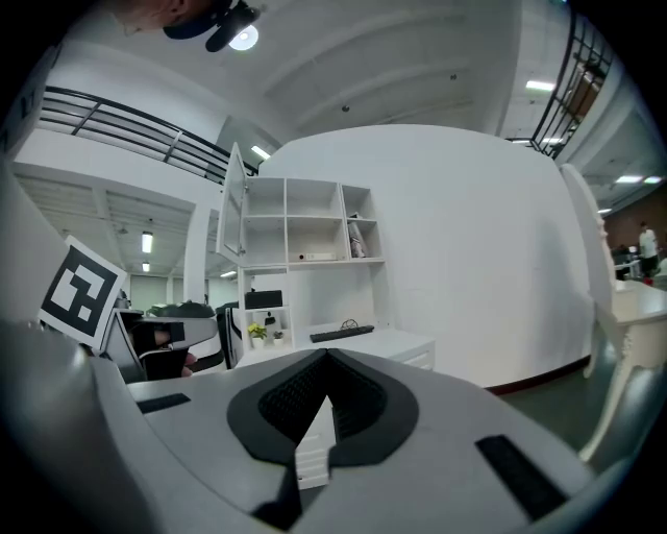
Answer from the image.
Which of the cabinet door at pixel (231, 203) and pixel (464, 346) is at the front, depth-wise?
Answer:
the cabinet door at pixel (231, 203)
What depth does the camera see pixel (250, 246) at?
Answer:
roughly 110 cm
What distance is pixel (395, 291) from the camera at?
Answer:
roughly 128 cm
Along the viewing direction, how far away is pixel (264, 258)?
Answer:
roughly 112 cm
